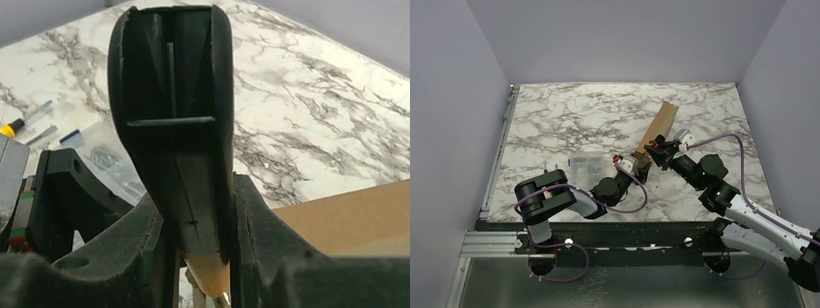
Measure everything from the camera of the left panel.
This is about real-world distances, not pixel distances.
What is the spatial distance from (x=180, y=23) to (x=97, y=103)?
1.783 feet

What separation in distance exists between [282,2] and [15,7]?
0.48m

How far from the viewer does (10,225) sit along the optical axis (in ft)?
0.65

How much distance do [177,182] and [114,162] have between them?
0.42 m

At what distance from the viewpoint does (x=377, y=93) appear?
614 mm

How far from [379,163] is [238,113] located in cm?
19.8

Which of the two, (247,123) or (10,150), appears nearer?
(10,150)

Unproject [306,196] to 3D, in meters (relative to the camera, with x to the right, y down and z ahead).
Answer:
(0.120, 0.049, 0.482)

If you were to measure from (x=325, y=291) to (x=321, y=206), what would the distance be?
0.744 ft

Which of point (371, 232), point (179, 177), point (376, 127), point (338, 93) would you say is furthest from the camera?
point (338, 93)

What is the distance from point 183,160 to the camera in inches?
2.67

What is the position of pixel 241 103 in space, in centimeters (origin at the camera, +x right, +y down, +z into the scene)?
(5.3, -7.3, 59.2)

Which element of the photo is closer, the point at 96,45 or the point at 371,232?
the point at 371,232

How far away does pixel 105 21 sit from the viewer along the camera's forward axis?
741 mm

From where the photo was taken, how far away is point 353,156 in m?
0.53

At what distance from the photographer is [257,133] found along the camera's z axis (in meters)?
0.55

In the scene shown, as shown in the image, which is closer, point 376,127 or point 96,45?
point 376,127

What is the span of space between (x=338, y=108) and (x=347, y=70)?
0.345 feet

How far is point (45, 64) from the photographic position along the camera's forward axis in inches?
25.62

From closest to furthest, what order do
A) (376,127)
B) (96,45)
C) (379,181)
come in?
(379,181) → (376,127) → (96,45)

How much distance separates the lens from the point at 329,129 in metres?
0.56

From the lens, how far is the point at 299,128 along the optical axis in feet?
1.84

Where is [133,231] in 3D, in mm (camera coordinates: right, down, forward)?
(-15, 16, 90)
